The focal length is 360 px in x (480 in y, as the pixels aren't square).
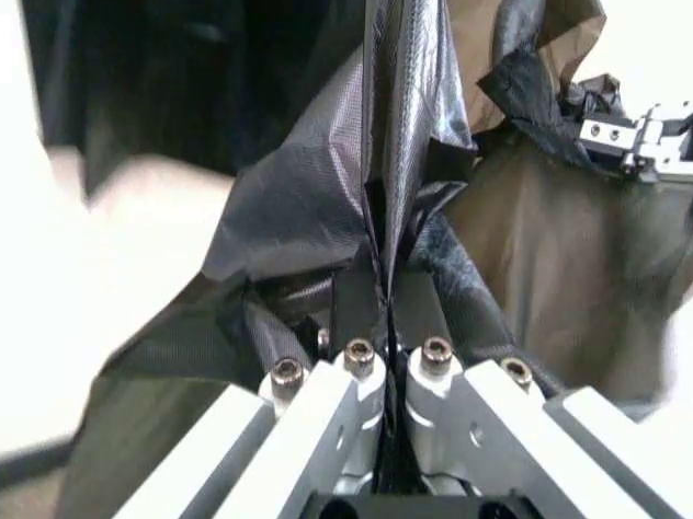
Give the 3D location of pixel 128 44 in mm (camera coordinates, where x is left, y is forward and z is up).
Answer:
(197, 319, 146)

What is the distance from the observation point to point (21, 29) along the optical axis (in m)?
0.30

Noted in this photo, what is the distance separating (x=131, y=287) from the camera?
18.43 inches

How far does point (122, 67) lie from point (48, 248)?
0.625 ft

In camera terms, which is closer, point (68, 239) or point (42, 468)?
point (68, 239)

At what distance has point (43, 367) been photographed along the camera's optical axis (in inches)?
17.88

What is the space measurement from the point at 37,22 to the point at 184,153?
0.15 m

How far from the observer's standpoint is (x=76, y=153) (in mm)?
366

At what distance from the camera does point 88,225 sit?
15.96 inches

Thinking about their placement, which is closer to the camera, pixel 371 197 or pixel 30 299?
pixel 371 197

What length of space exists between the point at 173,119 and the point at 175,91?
0.03 metres

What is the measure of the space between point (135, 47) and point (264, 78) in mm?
123

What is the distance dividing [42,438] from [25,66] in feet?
1.32

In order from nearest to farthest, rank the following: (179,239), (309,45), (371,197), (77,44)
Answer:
(371,197)
(77,44)
(309,45)
(179,239)

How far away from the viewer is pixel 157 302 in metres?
0.50

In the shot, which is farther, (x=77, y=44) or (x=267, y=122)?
(x=267, y=122)

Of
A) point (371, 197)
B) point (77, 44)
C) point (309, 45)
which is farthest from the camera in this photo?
point (309, 45)

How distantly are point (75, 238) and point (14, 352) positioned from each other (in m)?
0.14

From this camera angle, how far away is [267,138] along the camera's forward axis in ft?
1.36

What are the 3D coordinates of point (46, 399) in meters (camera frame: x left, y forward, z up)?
(0.408, 0.478, -0.143)

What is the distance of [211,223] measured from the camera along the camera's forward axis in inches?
19.08

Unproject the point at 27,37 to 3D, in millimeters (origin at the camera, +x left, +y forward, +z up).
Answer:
(272, 301, 142)

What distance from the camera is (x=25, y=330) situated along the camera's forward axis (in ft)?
1.38
